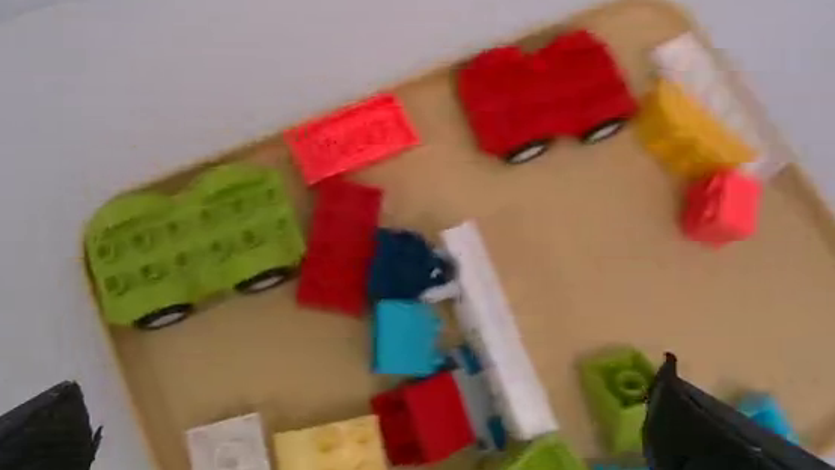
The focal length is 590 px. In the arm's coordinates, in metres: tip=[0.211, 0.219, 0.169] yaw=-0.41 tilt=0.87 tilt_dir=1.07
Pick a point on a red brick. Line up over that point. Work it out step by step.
Red brick: pixel (424, 416)
Spot straight below the gripper: (321, 438)
Offset right in the picture ≈ 0.045 m
Offset up in the picture ≈ 0.010 m
Picture right, in the arm's axes = (cos(yaw), sin(yaw)) = (cos(-0.41), sin(-0.41)) = (0.917, -0.399)
Picture up, in the arm's axes = (-sin(yaw), cos(yaw)) = (0.399, 0.917)
Move = offset right × picture right + offset up × picture up = 0.045 × (0.917, -0.399) + 0.010 × (0.399, 0.917) = (0.045, -0.009) m
Target = tip + move = (0.211, 0.219) + (0.045, -0.009) = (0.256, 0.210) m
Distance to move = √(0.045² + (-0.009)²) = 0.046 m
Lined up already (within 0.02 m)? 0.046 ≥ 0.02, so no
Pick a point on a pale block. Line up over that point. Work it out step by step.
Pale block: pixel (333, 461)
Spot straight below the gripper: (321, 438)
Offset right in the picture ≈ 0.005 m
Offset up in the picture ≈ -0.010 m
Picture right, in the arm's axes = (cos(yaw), sin(yaw)) = (cos(-0.41), sin(-0.41)) = (0.917, -0.399)
Picture up, in the arm's axes = (-sin(yaw), cos(yaw)) = (0.399, 0.917)
Move = offset right × picture right + offset up × picture up = 0.005 × (0.917, -0.399) + (-0.010) × (0.399, 0.917) = (0.001, -0.011) m
Target = tip + move = (0.211, 0.219) + (0.001, -0.011) = (0.212, 0.208) m
Distance to move = √(0.001² + (-0.011)²) = 0.011 m
Lined up already (within 0.02 m)? 0.011 < 0.02, so yes
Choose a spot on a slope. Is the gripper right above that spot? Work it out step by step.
Slope: pixel (692, 133)
Spot straight below the gripper: (321, 438)
Offset right in the picture ≈ 0.197 m
Offset up in the picture ≈ 0.154 m
Picture right, in the arm's axes = (cos(yaw), sin(yaw)) = (cos(-0.41), sin(-0.41)) = (0.917, -0.399)
Picture up, in the arm's axes = (-sin(yaw), cos(yaw)) = (0.399, 0.917)
Move = offset right × picture right + offset up × picture up = 0.197 × (0.917, -0.399) + 0.154 × (0.399, 0.917) = (0.242, 0.063) m
Target = tip + move = (0.211, 0.219) + (0.242, 0.063) = (0.453, 0.282) m
Distance to move = √(0.242² + 0.063²) = 0.250 m
Lined up (within 0.02 m)? 0.250 ≥ 0.02, so no
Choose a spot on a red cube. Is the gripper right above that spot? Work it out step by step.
Red cube: pixel (722, 210)
Spot straight below the gripper: (321, 438)
Offset right in the picture ≈ 0.204 m
Offset up in the picture ≈ 0.110 m
Picture right, in the arm's axes = (cos(yaw), sin(yaw)) = (cos(-0.41), sin(-0.41)) = (0.917, -0.399)
Picture up, in the arm's axes = (-sin(yaw), cos(yaw)) = (0.399, 0.917)
Move = offset right × picture right + offset up × picture up = 0.204 × (0.917, -0.399) + 0.110 × (0.399, 0.917) = (0.231, 0.019) m
Target = tip + move = (0.211, 0.219) + (0.231, 0.019) = (0.442, 0.238) m
Distance to move = √(0.231² + 0.019²) = 0.232 m
Lined up (within 0.02 m)? 0.232 ≥ 0.02, so no
